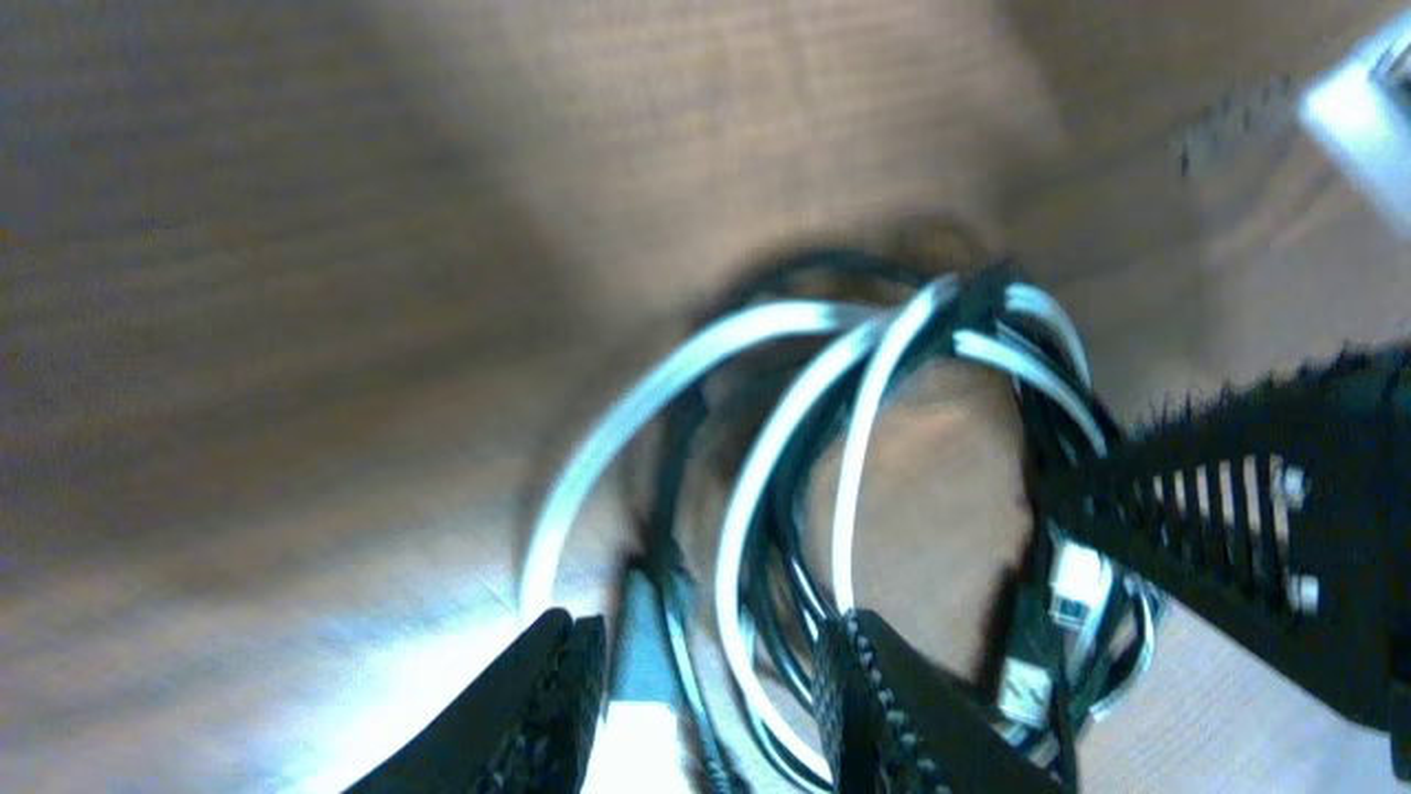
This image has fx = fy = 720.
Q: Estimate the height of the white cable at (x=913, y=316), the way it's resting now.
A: It's 0.021 meters tall.
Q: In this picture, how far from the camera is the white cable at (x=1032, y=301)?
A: Somewhere near 0.185 meters.
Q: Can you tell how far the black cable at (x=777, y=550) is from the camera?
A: Maybe 0.163 meters.
